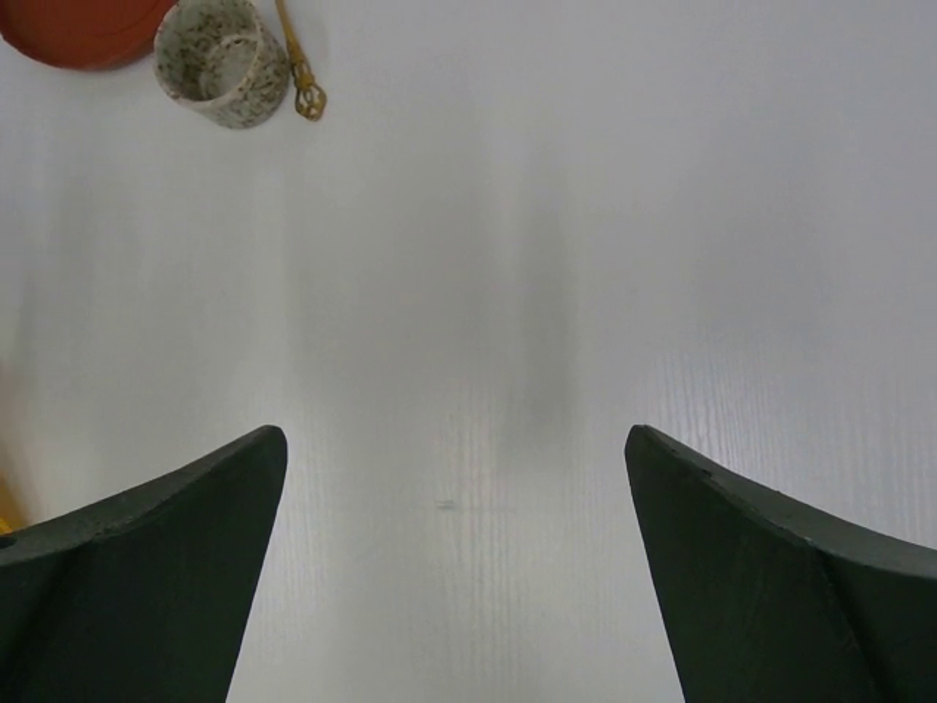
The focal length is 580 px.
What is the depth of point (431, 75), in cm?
34.2
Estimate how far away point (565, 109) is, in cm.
32.5
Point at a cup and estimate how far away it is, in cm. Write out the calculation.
Pixel: (223, 66)
Edges: (155, 64), (289, 64)
Apparent span = 289 - 155 = 134 px
Actual span: about 7.6 cm
Depth = focal length * actual span / apparent span = 580 * 7.6 / 134 = 32.9 cm
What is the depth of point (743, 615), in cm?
8.8
